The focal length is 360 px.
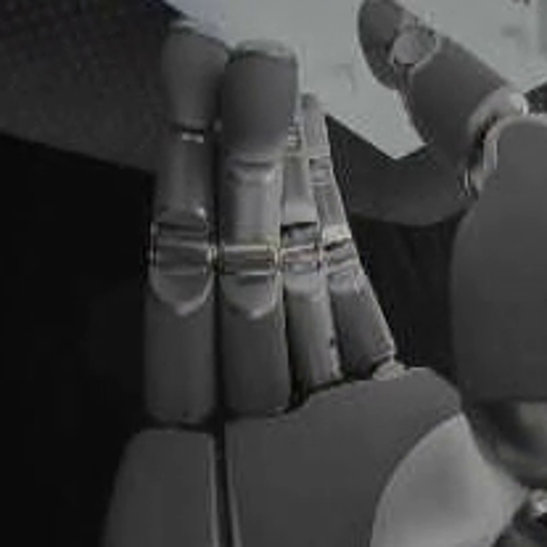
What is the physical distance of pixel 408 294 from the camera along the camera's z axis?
1.337 meters

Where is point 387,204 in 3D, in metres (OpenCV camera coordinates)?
(0.164, -0.079, 0.498)

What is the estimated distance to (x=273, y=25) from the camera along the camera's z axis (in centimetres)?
15.8

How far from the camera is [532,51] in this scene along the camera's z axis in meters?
0.185

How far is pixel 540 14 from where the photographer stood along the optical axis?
0.148 meters

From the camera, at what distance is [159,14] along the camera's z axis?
0.484ft

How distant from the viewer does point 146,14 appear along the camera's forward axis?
0.479 feet

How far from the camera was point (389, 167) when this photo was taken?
365 millimetres

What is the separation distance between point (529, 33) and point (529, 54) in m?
0.027

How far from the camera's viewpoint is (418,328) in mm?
1319

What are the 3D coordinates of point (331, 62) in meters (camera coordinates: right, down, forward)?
(0.030, -0.096, 0.188)

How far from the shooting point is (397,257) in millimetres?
1360

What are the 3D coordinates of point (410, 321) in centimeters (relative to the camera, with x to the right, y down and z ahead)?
(51.2, 15.8, 130.3)
